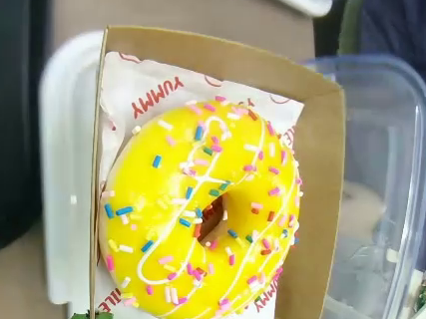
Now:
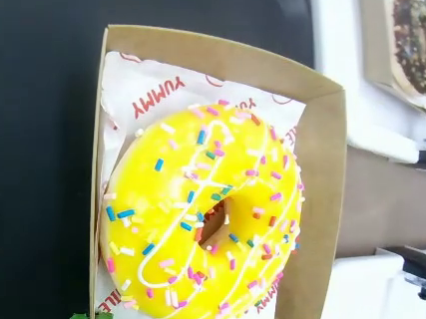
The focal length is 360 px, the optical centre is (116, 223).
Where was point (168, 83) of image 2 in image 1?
moved
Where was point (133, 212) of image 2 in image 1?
moved
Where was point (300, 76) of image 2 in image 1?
moved
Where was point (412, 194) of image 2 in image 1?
[243, 19]
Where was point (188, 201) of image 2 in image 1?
moved
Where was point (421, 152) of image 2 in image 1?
out of view
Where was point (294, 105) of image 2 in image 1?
moved
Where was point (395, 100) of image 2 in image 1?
out of view
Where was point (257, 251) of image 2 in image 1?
moved
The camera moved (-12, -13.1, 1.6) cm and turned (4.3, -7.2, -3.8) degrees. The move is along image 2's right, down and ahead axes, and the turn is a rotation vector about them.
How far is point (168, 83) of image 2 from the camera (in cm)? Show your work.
Match in image 1: it moved, so can't triangulate
Estimated depth ≈ 12.6 cm
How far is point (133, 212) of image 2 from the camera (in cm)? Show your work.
Match in image 1: it moved, so can't triangulate
Estimated depth ≈ 11.0 cm
